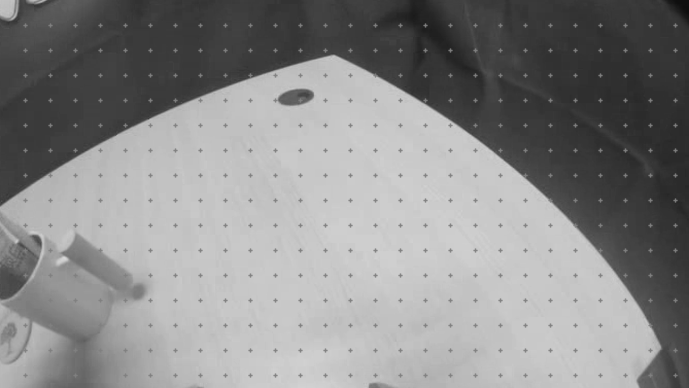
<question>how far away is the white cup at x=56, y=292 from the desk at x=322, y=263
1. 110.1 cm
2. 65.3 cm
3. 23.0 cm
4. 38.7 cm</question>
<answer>3. 23.0 cm</answer>
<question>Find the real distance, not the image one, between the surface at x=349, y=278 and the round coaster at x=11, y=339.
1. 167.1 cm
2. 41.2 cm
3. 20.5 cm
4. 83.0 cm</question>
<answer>2. 41.2 cm</answer>
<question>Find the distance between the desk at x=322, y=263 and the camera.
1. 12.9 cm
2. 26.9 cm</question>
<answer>2. 26.9 cm</answer>
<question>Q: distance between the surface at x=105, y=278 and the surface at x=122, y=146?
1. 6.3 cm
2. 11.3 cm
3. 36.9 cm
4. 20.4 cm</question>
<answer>3. 36.9 cm</answer>
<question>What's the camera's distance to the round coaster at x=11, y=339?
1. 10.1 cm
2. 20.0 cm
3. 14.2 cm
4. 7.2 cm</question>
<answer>2. 20.0 cm</answer>
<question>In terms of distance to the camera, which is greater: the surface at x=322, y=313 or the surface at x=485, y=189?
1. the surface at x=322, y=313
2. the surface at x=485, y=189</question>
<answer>2. the surface at x=485, y=189</answer>
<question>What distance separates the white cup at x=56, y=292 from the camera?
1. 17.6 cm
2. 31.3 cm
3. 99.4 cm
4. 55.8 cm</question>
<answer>1. 17.6 cm</answer>
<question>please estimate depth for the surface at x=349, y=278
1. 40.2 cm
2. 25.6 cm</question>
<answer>2. 25.6 cm</answer>
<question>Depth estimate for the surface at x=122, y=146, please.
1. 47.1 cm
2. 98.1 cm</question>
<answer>1. 47.1 cm</answer>
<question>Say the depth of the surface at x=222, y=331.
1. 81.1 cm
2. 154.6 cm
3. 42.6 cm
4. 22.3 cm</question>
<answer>4. 22.3 cm</answer>
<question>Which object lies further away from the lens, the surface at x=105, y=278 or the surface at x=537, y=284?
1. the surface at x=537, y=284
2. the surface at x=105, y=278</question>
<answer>1. the surface at x=537, y=284</answer>
